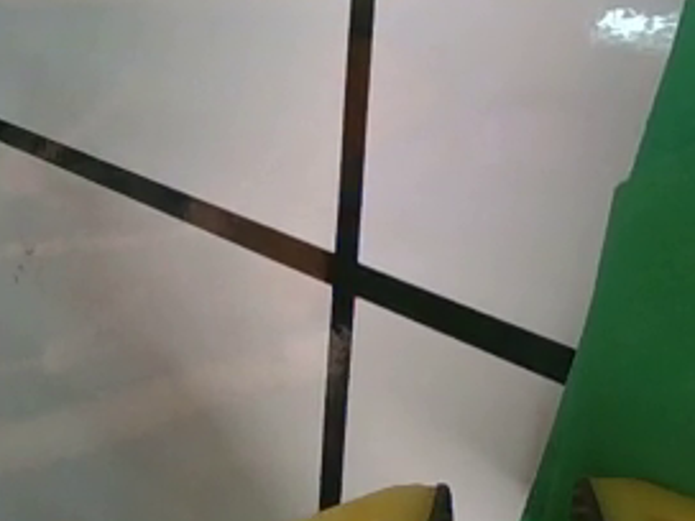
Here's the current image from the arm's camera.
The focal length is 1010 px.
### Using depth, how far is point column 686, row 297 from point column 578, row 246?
1.8 centimeters

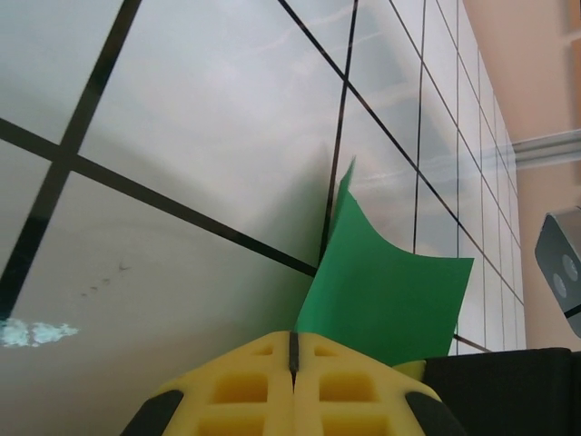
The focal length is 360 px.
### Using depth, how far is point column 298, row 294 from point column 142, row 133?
7.8 centimeters

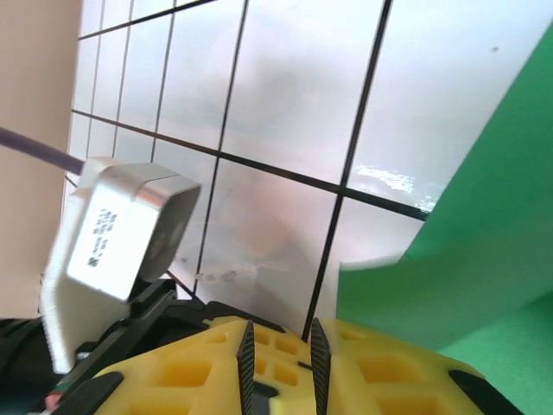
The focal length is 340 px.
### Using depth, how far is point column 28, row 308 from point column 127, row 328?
66.1 centimeters

